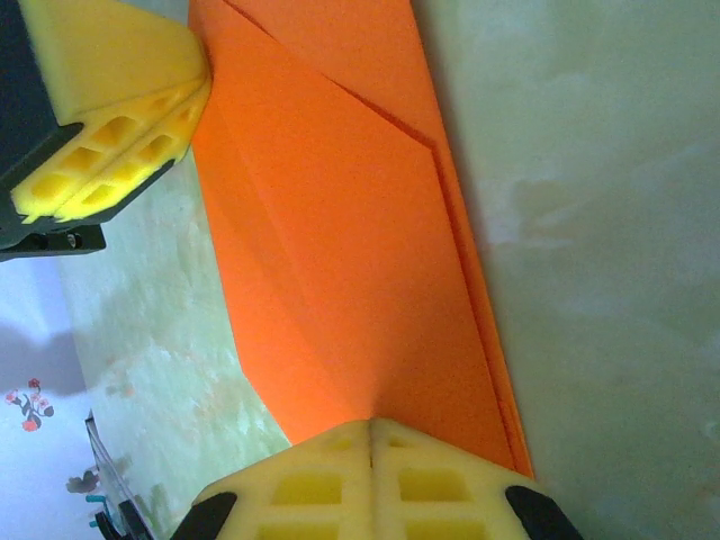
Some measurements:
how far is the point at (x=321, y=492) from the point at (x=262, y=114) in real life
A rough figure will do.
8 centimeters
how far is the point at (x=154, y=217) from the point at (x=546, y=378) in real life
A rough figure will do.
17 centimeters
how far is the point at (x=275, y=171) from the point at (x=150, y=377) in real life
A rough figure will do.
20 centimeters
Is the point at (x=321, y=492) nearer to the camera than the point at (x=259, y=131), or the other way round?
the point at (x=321, y=492)
